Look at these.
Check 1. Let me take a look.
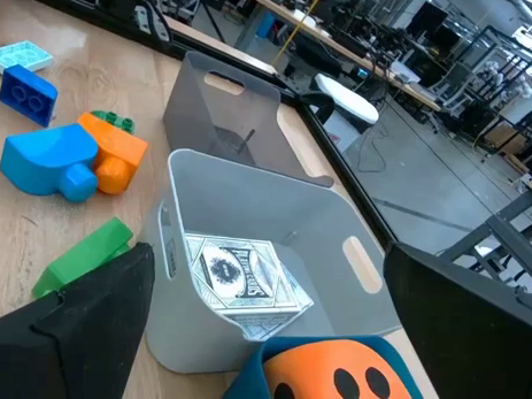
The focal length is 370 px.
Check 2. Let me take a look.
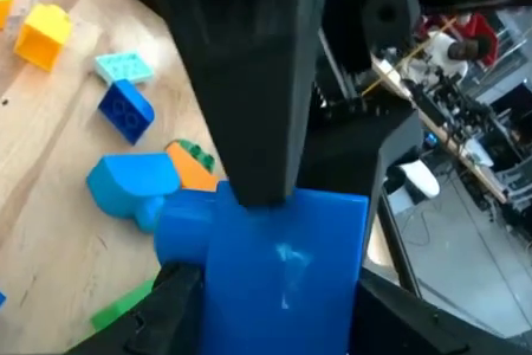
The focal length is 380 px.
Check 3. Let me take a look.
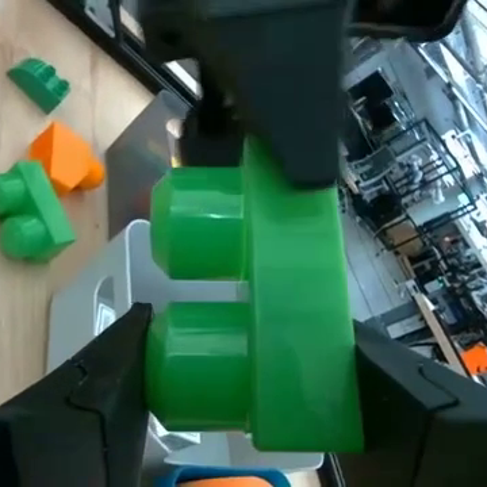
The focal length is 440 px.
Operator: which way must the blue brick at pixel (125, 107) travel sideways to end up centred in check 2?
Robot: right
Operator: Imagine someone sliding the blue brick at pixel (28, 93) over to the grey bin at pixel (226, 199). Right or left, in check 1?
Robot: right
